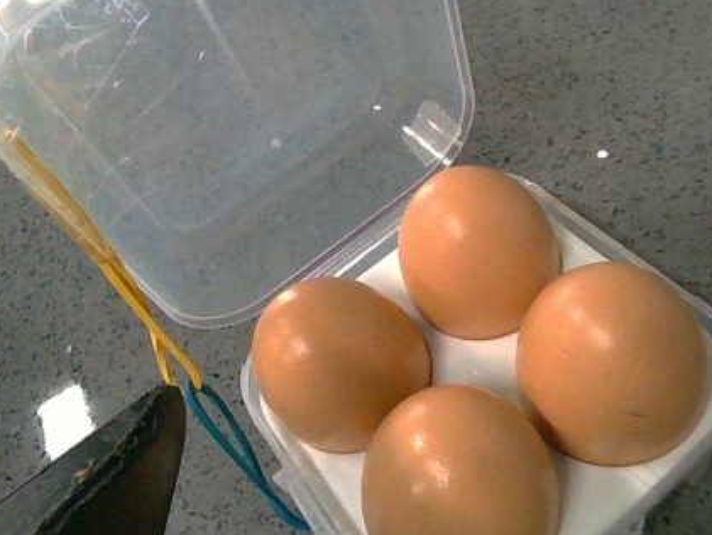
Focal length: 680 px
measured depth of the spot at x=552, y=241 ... 18.7 cm.
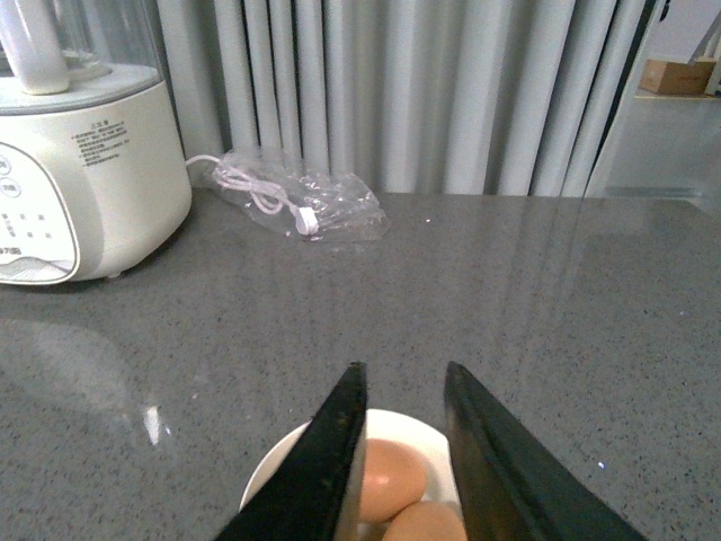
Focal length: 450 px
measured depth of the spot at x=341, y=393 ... 8.5 cm.
